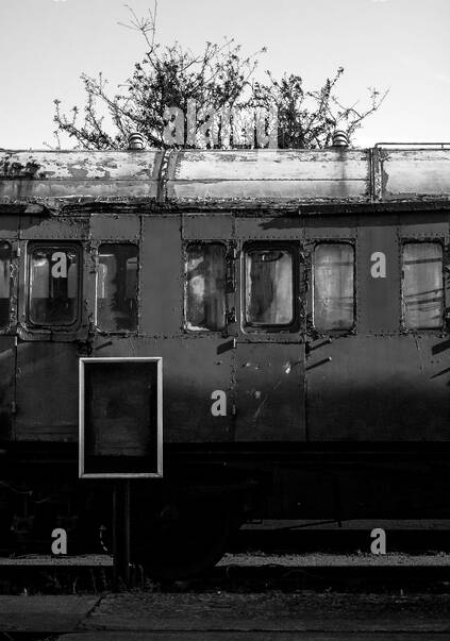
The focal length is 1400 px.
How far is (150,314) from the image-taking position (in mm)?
14112

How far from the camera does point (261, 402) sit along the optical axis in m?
14.0

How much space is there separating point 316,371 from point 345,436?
69 cm

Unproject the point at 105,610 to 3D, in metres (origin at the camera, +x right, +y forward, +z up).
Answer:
(-0.91, 10.99, -2.21)

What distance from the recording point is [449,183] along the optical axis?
14360 millimetres

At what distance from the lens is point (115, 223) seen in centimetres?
1424

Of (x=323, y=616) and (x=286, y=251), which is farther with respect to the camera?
(x=286, y=251)

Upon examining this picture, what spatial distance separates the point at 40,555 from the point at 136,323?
315cm

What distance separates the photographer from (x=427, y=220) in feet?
46.2

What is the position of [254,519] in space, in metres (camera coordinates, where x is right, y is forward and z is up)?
(0.30, 14.18, -1.97)

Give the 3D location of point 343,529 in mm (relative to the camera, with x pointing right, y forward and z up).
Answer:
(1254, 15145, -2211)

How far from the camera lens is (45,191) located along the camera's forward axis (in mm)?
14488

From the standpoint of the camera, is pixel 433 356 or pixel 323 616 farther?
pixel 433 356

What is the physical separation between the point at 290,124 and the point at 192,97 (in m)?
2.63

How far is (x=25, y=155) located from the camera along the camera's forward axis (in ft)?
49.5

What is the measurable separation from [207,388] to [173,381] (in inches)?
13.6

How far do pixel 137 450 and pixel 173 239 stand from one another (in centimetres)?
215

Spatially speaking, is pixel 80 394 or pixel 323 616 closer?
pixel 323 616

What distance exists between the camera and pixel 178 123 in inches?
1343

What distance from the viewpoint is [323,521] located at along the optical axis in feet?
46.4

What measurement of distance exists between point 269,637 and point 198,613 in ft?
3.73
